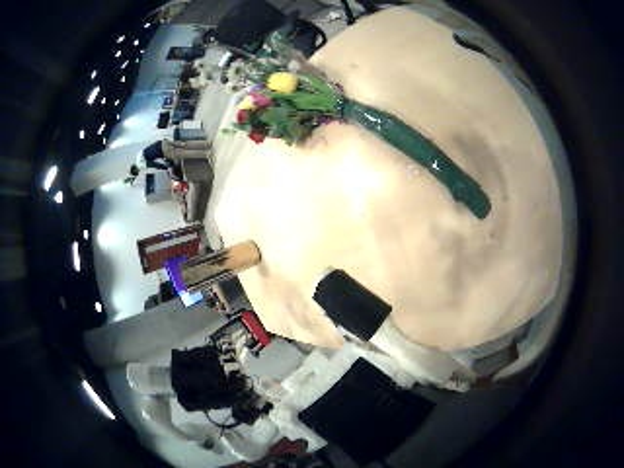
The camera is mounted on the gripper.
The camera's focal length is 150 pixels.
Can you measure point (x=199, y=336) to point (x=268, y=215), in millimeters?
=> Approximately 2780 millimeters.
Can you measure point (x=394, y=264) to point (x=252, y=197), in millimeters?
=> Approximately 463 millimeters.
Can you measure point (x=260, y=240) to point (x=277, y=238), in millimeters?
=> Approximately 107 millimeters.
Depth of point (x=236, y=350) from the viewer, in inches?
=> About 9.4 inches.
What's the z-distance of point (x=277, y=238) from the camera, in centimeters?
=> 45.0 centimeters or so.
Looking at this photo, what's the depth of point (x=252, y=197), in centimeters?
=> It's roughly 49.1 centimeters from the lens.
